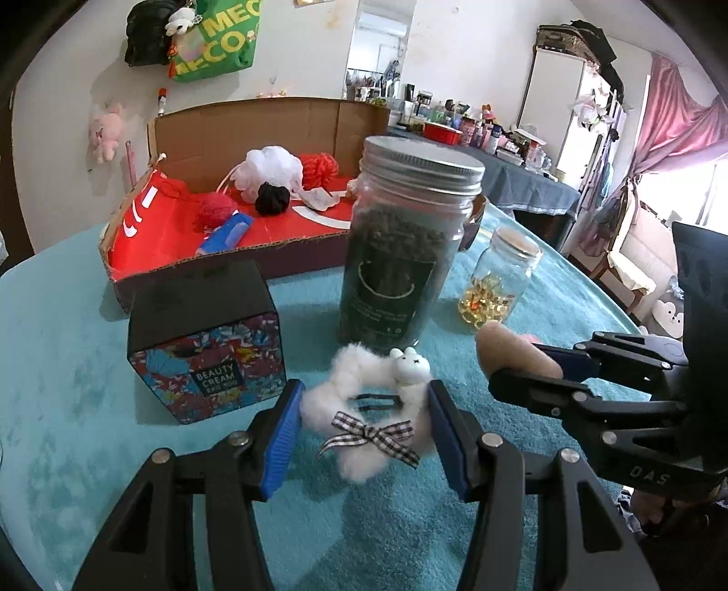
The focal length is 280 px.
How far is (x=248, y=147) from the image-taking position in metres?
0.335

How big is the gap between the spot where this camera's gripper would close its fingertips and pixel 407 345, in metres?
0.052

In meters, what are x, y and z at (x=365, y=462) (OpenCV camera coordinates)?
(0.000, 0.057, 0.098)

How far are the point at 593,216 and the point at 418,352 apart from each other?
2574mm

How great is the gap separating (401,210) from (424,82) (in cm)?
157.3

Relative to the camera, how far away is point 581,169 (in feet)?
4.341

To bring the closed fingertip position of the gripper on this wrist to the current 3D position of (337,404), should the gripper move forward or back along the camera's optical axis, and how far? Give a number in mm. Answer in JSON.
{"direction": "back", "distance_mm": 22}

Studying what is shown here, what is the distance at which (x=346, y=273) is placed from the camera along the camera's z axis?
154mm

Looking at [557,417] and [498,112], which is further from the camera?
[498,112]

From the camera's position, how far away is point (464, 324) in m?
0.218

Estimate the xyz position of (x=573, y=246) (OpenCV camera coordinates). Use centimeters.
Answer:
(194.2, -64.3, 201.0)

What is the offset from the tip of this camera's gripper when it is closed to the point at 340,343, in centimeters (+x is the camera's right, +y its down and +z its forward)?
(-1.6, -1.6, 5.6)

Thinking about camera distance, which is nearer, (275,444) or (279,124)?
(275,444)

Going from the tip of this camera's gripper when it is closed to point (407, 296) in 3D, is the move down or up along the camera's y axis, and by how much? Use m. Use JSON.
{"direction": "up", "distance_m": 0.044}

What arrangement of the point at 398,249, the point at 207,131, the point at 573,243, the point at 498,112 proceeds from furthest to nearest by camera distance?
the point at 573,243 > the point at 498,112 > the point at 207,131 > the point at 398,249

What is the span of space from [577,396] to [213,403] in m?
0.177

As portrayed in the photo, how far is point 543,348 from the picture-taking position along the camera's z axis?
136mm

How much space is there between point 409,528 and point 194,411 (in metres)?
0.124

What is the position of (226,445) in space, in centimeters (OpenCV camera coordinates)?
(-4.2, 3.9, 7.1)

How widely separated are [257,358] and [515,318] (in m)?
0.223

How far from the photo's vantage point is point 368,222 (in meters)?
0.123

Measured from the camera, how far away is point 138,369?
0.279 feet

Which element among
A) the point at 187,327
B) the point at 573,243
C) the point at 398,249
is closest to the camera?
the point at 187,327

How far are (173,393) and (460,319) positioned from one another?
20.8 cm

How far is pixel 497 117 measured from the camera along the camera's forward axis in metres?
1.369

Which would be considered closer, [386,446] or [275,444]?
[275,444]

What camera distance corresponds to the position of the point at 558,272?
327 mm
